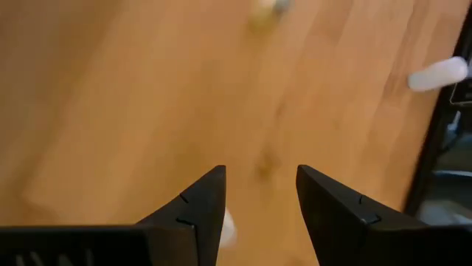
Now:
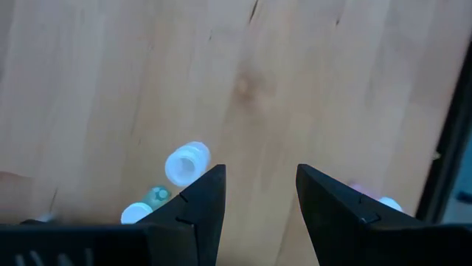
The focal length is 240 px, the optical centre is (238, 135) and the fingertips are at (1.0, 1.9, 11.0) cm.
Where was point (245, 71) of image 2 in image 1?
[267, 152]
